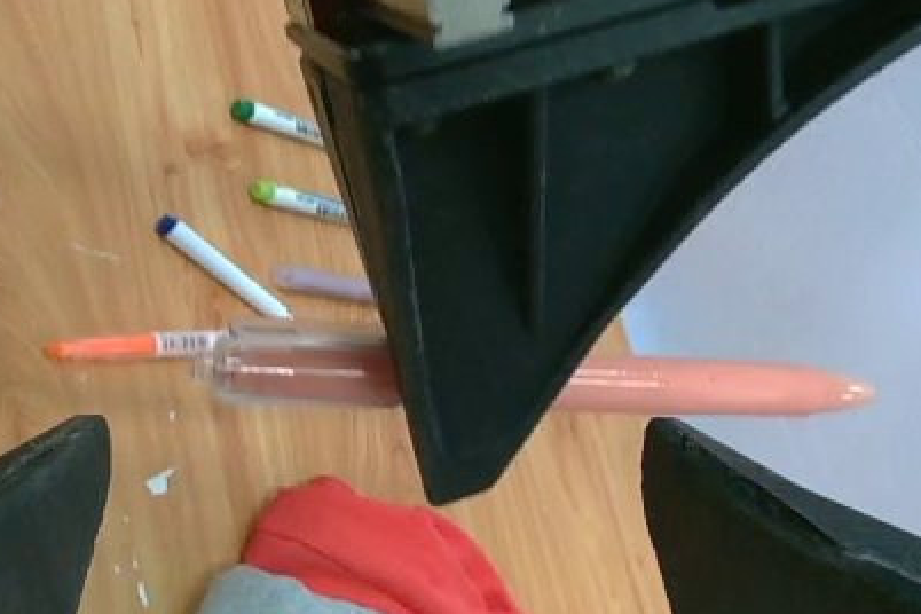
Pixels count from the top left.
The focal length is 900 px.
Left or right of the claw is the white pen near column 175, row 232? Left.
Left or right of the claw is the light green pen near column 266, row 191? Left.
Is the light green pen near column 266, row 191 still farther away than 0.3 m along the line the tool tip is pointing? No.
Guess how far the white pen near column 175, row 232 is from the lens. About 0.378 m.
